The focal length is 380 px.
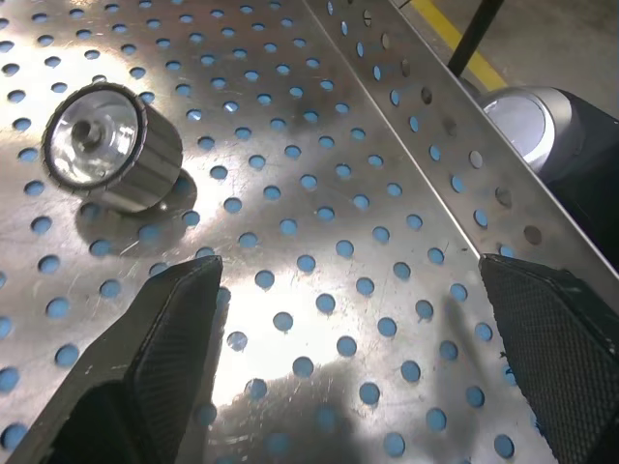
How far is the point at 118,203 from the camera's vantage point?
115 millimetres

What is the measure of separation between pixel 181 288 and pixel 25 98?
123 millimetres

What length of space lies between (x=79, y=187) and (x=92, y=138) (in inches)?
0.58

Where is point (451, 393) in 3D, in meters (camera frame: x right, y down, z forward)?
(0.042, 0.047, 0.112)

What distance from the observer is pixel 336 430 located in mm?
104

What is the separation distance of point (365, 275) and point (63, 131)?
104 mm

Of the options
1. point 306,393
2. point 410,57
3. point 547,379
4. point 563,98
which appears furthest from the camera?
point 563,98

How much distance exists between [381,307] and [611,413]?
0.222ft

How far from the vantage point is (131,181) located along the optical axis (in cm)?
11.0

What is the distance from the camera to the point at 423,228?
5.39 inches

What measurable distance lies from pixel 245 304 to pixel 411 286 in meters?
0.055

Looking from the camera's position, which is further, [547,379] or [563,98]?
[563,98]

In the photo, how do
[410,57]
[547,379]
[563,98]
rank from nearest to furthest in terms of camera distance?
[547,379], [410,57], [563,98]

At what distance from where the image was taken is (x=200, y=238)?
0.411ft

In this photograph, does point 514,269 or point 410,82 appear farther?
point 410,82

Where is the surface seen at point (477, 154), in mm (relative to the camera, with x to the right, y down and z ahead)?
(55, -27, 124)

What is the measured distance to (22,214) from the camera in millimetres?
121

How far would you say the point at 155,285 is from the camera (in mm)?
79

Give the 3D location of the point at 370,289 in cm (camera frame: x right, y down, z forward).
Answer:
(2.0, 1.8, 12.4)

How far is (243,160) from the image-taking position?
0.464 feet

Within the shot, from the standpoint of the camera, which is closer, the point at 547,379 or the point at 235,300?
the point at 547,379

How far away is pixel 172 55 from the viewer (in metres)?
0.162

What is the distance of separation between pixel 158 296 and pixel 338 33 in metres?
0.148
